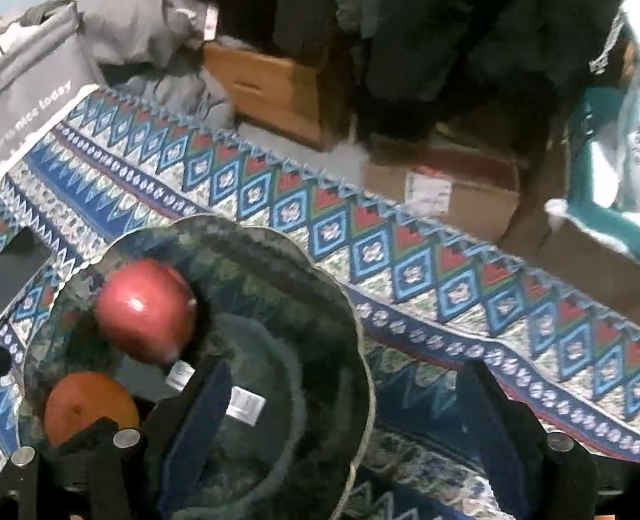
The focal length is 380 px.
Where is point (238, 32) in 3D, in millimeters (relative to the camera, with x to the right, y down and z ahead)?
(-200, -539, 788)

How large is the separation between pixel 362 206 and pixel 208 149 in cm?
16.0

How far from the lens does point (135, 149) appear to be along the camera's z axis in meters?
0.367

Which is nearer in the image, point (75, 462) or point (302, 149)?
point (75, 462)

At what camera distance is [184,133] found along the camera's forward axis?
1.161ft

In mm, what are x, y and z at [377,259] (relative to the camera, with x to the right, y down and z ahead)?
(42, 0, 280)

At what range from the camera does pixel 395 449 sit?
7.82 inches

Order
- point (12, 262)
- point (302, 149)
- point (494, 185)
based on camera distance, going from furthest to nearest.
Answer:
point (302, 149) > point (494, 185) > point (12, 262)

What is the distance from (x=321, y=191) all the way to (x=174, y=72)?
64.8cm

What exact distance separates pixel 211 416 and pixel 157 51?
76.2cm

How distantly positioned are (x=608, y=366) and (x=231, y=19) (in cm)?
96.7

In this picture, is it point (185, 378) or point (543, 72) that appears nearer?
point (185, 378)

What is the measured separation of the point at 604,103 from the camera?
399mm

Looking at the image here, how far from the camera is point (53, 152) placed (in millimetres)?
381

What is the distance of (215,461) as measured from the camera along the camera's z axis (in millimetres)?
217

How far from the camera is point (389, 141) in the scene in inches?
27.62

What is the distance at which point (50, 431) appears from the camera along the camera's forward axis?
0.604 feet

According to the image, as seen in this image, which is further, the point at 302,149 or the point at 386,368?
the point at 302,149

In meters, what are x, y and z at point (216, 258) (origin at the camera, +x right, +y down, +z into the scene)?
(-0.080, -0.001, 0.290)

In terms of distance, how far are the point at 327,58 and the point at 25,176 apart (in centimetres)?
55.7

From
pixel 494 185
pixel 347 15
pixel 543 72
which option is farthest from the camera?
pixel 494 185

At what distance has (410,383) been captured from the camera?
228mm

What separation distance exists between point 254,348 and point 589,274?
1.336ft
